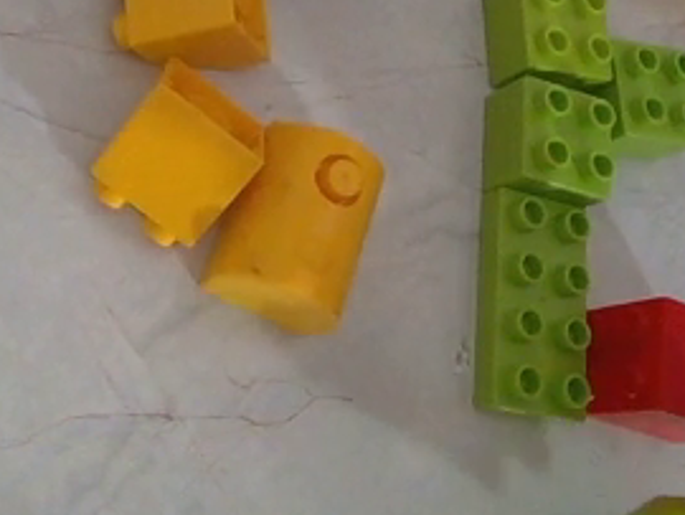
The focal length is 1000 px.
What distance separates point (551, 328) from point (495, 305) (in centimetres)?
1.8

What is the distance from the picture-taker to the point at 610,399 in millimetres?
295

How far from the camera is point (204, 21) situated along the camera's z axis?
240 mm

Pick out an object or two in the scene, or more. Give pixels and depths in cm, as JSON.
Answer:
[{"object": "red brick", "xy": [678, 366], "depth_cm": 28.7}]

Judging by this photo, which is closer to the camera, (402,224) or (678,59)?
(402,224)

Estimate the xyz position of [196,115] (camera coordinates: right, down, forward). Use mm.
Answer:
(-34, -33, 229)

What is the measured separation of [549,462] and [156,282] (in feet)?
0.41

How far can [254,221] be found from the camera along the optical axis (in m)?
0.24

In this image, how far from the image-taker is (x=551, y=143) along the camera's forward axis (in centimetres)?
29.5

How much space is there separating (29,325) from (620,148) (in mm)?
193

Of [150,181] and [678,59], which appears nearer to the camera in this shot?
[150,181]

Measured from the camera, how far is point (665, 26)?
36.0cm

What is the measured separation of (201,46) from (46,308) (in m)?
0.08

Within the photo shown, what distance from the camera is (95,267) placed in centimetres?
24.3

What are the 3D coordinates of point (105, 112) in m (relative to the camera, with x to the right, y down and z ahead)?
(-0.061, -0.037, 0.251)

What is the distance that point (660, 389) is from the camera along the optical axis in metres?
0.28

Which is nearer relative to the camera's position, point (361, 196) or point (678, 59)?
point (361, 196)

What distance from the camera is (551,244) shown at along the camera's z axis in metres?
0.30
